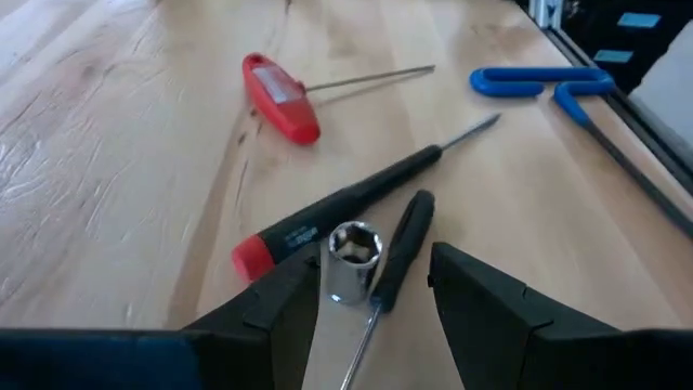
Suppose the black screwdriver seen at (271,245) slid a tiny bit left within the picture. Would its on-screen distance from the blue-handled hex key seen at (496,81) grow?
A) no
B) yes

B

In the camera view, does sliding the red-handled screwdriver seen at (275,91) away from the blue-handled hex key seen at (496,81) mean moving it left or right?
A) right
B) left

B

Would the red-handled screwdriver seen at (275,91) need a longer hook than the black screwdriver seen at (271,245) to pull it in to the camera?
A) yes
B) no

A

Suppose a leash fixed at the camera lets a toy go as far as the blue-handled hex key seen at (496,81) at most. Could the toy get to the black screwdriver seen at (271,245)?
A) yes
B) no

A

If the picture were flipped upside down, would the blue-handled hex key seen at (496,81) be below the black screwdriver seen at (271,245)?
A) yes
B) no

A

